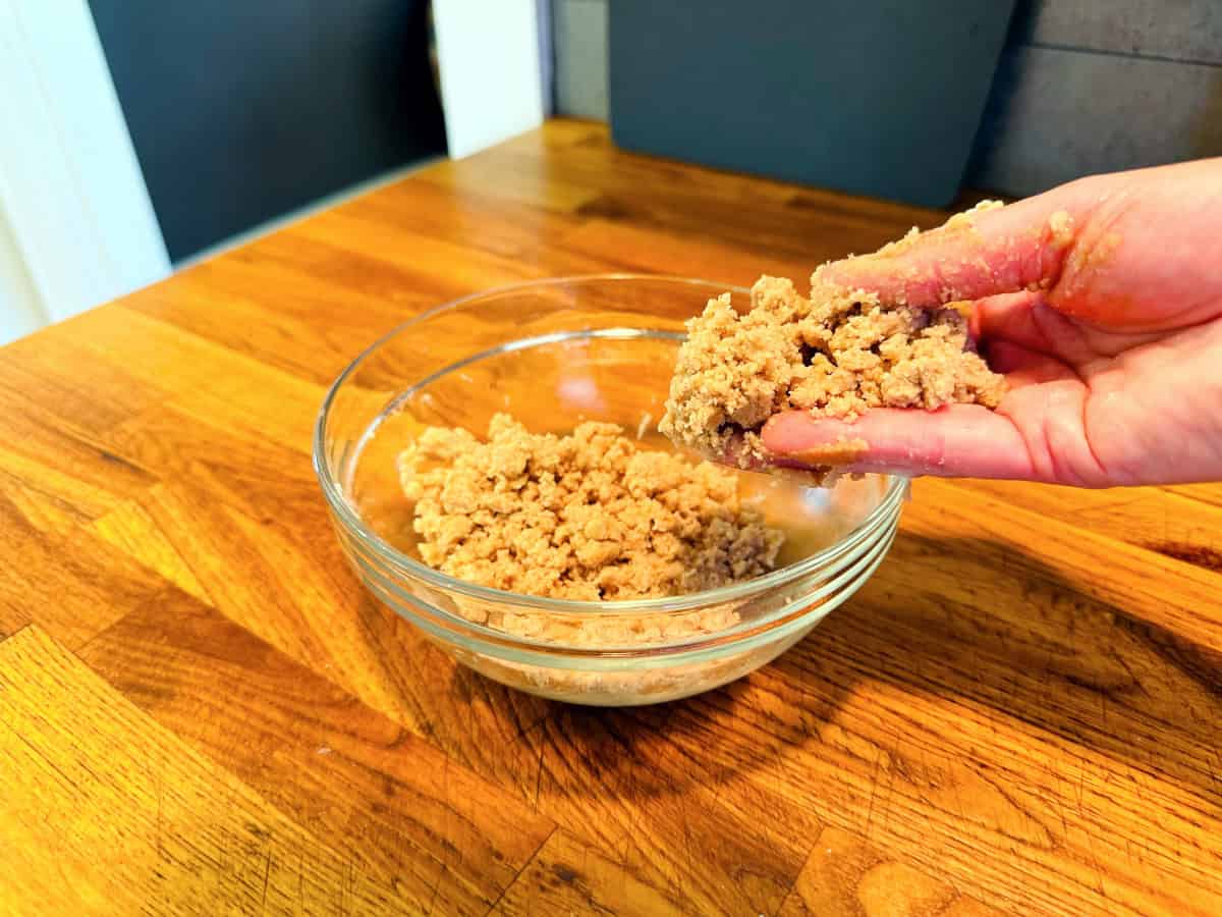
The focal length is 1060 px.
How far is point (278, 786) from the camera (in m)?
0.33
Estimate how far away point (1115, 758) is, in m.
0.33
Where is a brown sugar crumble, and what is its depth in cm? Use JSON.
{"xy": [578, 514], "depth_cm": 37.6}
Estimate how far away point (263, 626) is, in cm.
37.7
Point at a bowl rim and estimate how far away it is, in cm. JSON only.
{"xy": [525, 599], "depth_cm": 29.3}
